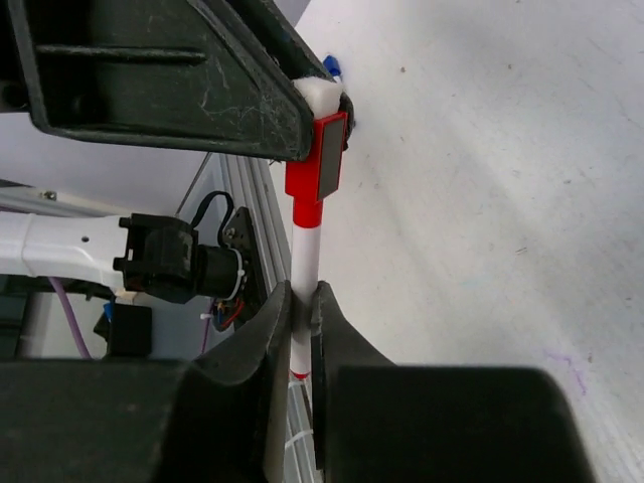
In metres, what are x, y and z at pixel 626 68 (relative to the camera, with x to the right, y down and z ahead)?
(0.160, -0.094, 0.205)

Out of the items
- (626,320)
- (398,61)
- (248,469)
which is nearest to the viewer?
(248,469)

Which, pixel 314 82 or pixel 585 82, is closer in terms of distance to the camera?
pixel 314 82

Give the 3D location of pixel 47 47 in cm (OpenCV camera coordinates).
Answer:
(-7.4, -5.4, 10.5)

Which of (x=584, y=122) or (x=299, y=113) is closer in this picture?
(x=299, y=113)

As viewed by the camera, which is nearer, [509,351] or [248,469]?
[248,469]

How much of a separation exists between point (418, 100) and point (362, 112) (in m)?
0.07

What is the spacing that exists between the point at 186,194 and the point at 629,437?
758 millimetres

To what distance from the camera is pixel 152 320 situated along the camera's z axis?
0.80 metres

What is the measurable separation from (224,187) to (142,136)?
53.3cm

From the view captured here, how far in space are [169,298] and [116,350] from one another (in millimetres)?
392

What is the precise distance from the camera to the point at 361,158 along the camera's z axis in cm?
36.7

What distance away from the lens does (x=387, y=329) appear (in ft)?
0.99

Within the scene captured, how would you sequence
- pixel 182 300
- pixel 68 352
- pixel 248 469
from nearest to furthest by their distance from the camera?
pixel 248 469, pixel 182 300, pixel 68 352

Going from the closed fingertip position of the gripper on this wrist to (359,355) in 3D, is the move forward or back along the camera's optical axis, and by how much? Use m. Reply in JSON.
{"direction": "back", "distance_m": 0.068}

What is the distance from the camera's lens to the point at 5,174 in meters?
0.64

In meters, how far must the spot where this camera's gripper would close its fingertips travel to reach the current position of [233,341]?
0.06

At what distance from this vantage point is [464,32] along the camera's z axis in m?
0.30

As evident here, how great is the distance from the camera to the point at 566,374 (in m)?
0.20

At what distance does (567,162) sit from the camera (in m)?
0.22

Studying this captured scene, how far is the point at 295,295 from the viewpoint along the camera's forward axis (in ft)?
0.46

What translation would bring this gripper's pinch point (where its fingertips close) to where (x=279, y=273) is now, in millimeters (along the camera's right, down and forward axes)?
(-44, 13, 309)

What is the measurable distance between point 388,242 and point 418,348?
8.7cm

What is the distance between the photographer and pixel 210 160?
0.71 m

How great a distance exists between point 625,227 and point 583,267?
2.7 cm

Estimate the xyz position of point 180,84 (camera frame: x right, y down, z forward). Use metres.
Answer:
(-0.038, -0.044, 0.104)

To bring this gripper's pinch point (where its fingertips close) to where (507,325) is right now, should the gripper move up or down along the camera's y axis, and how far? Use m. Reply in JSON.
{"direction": "down", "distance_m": 0.029}
